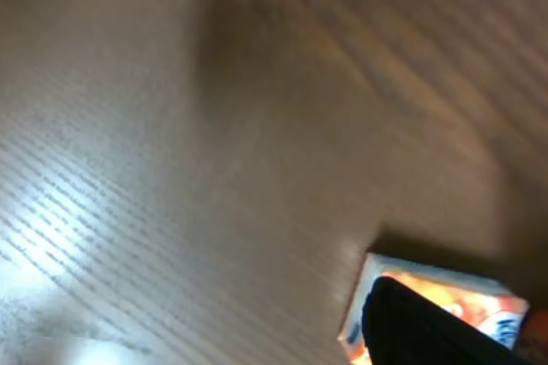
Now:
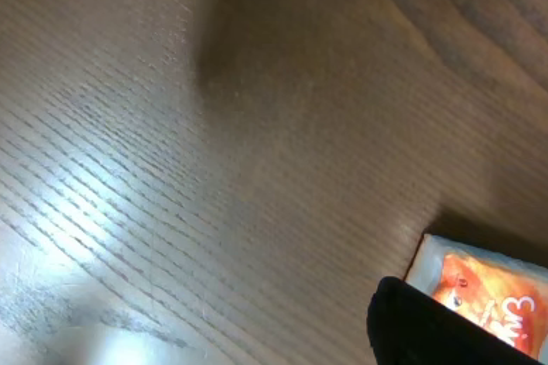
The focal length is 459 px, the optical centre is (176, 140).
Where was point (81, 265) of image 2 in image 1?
[51, 278]
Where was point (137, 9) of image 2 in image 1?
[105, 42]
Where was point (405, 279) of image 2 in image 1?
[349, 289]
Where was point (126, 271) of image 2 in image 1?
[94, 283]
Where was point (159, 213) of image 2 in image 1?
[126, 229]
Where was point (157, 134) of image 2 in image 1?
[123, 156]
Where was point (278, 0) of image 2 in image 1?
[232, 37]
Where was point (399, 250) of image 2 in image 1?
[345, 263]
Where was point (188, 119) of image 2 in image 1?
[151, 142]
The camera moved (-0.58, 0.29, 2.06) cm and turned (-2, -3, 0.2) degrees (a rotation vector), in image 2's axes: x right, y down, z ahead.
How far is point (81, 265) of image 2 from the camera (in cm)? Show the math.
Match in image 1: (51, 278)
Lens distortion: small
Corrected for the turn = (51, 278) rotated by (2, 3, -0.2) degrees = (78, 259)
Shift in y = 259 − 265 = -6 px, too small to triangulate
Depth by eye ≈ 23.0 cm
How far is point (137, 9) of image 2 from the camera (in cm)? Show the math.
Match in image 1: (105, 42)
Lens distortion: small
Corrected for the turn = (105, 42) rotated by (2, 3, -0.2) degrees = (129, 26)
Shift in y = 26 − 9 = 17 px
Pixels from centre = 26 − 140 = -114 px
Depth = (focal length × move down − pixels from centre × move ahead) / shift = (459 × 0.29 − (-114) × 2.06) / 17 = (133.11 − (-234.84)) / 17 = 367.95 / 17 = 21.6 cm
